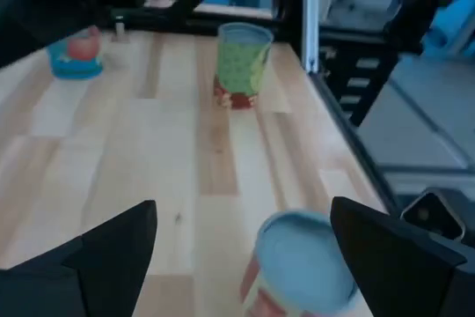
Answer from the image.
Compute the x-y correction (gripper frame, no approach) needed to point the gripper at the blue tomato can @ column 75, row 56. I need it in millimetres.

189 millimetres to the left; 58 millimetres up

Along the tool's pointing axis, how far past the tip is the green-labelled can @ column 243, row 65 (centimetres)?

25.0 centimetres

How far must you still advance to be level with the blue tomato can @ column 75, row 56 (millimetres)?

279 millimetres

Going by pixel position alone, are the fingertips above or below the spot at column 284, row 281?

above

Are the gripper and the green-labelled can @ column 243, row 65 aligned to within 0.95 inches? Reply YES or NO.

NO

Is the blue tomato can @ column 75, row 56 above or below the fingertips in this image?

above

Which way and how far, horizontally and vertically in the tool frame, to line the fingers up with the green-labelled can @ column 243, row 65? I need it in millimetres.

19 millimetres to the right; 47 millimetres up

